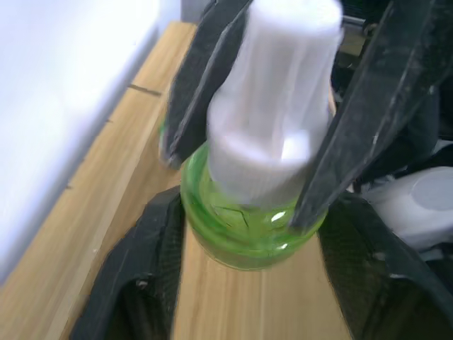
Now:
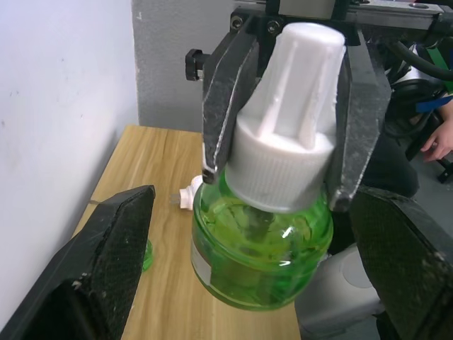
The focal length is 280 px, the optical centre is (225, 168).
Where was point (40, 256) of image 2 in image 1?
[77, 121]
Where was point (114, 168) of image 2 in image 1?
[156, 59]
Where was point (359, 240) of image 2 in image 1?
on the gripper
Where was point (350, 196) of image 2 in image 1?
on the gripper
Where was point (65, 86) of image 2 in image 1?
out of view
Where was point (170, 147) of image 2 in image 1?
hidden
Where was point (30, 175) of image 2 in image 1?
[68, 12]
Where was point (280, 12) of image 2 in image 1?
out of view
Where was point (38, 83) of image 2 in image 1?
out of view
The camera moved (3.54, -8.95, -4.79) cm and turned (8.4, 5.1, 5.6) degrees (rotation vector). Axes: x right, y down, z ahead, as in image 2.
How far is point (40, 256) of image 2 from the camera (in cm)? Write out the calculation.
Match in image 1: (77, 121)
Lens distortion: small
Corrected for the turn = (77, 121) rotated by (-8.4, -5.1, -5.6) degrees = (43, 178)
Parallax in y = 178 - 256 = -78 px
Pixels from centre = 178 - 168 = 10 px
Depth = (focal length · move down - pixels from centre · move ahead) / parallax = (280 · (-8.95) - 10 · (-4.79)) / (-78) = (-2506 - (-47.9)) / (-78) = -2458.1 / (-78) = 31.5 cm
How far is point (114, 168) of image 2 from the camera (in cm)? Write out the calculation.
Match in image 1: (156, 59)
Lens distortion: small
Corrected for the turn = (156, 59) rotated by (-8.4, -5.1, -5.6) degrees = (124, 110)
Parallax in y = 110 - 168 = -58 px
Pixels from centre = 110 - 168 = -58 px
Depth = (focal length · move down - pixels from centre · move ahead) / parallax = (280 · (-8.95) - (-58) · (-4.79)) / (-58) = (-2506 - 277.82) / (-58) = -2783.82 / (-58) = 48.0 cm
